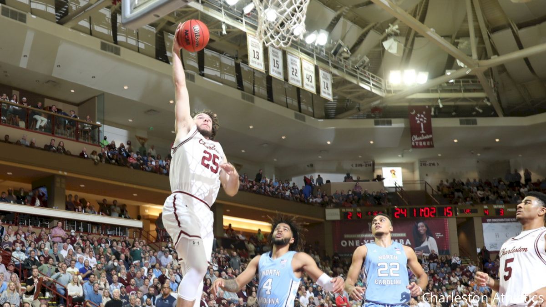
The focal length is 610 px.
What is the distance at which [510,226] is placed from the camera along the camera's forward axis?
3222 centimetres

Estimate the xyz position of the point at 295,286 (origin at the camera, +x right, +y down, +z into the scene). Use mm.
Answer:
(251, 1453, 6637)

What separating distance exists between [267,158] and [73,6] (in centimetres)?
1758

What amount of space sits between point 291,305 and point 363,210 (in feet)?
85.4

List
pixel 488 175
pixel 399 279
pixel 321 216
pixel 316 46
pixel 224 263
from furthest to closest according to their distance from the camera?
1. pixel 488 175
2. pixel 321 216
3. pixel 316 46
4. pixel 224 263
5. pixel 399 279

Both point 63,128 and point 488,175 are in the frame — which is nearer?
point 63,128

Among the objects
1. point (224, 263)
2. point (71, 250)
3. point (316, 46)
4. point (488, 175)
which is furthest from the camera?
point (488, 175)

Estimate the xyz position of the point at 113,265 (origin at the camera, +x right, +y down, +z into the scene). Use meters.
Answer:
(-4.17, 2.94, 15.85)

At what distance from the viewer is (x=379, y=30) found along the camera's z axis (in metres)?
28.9

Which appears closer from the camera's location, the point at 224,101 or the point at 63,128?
the point at 63,128

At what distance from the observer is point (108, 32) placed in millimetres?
22938

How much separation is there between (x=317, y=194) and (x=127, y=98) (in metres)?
12.8

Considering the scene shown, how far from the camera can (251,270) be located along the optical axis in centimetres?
673

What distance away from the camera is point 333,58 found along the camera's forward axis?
26.3 metres

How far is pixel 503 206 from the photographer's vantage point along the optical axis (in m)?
32.3

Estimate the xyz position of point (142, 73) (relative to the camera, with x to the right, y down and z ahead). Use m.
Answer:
(-5.12, -3.13, 23.84)

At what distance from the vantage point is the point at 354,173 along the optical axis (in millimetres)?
38938

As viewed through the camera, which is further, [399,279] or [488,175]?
[488,175]

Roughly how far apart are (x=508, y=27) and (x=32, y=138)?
70.1 ft

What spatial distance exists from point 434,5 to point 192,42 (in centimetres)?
2421

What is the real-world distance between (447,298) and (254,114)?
493 inches

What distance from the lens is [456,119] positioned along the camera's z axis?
32.4 metres

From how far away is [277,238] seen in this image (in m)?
6.86
